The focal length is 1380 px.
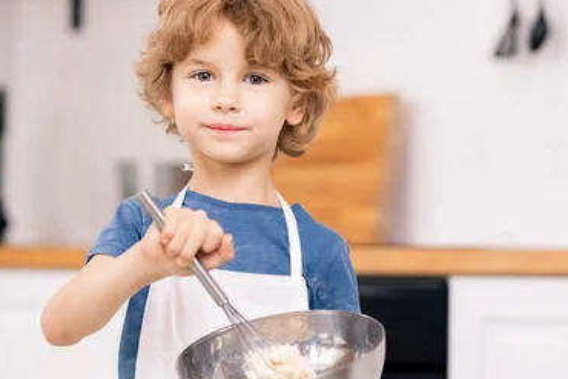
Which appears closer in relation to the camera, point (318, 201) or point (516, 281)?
point (516, 281)

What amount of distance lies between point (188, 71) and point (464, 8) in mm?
1335

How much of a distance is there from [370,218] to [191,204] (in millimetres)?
1193

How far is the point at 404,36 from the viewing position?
262 centimetres

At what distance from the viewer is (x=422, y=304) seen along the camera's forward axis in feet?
6.97

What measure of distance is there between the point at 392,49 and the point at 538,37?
1.11 feet

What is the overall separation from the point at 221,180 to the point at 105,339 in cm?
118

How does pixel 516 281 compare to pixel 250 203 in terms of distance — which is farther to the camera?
pixel 516 281

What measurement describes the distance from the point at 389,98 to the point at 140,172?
0.61m

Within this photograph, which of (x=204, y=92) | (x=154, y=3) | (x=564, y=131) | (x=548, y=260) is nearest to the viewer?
(x=204, y=92)

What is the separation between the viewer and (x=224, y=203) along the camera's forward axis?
1325mm

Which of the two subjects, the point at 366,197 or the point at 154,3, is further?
the point at 154,3

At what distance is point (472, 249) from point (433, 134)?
48 cm

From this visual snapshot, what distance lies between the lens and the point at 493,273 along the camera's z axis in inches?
81.5

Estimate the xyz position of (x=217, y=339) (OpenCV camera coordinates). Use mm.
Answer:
(-59, 132, 1215)

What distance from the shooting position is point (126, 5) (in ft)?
10.1

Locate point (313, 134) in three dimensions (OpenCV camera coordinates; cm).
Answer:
(3, -6, 143)

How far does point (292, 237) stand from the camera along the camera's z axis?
1.32 metres

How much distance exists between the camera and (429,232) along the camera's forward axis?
2.58 m

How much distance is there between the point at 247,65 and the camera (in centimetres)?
129

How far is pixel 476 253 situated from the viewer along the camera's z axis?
2.08m

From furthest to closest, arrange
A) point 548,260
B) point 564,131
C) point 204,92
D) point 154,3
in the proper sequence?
point 154,3, point 564,131, point 548,260, point 204,92

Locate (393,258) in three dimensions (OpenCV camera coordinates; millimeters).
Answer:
(172, 108, 2164)
